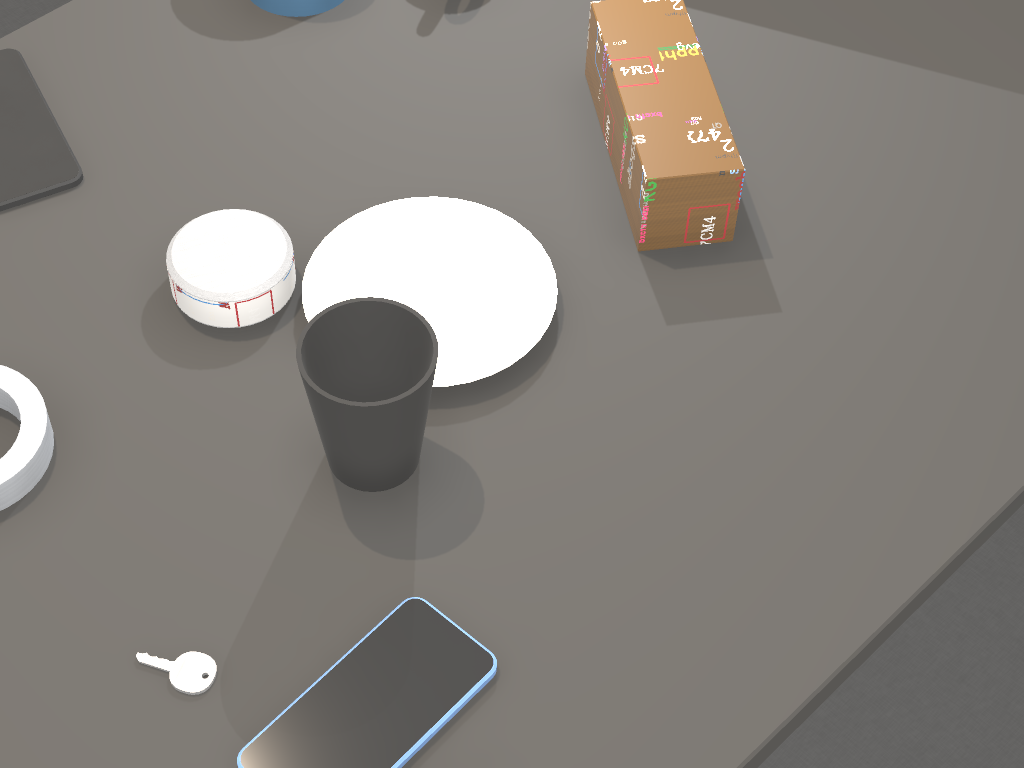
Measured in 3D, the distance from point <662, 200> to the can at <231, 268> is 29.5cm.
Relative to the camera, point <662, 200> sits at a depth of 118.0cm.
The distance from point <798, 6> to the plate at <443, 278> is 41.3cm.
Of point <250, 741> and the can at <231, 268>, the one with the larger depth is the can at <231, 268>.
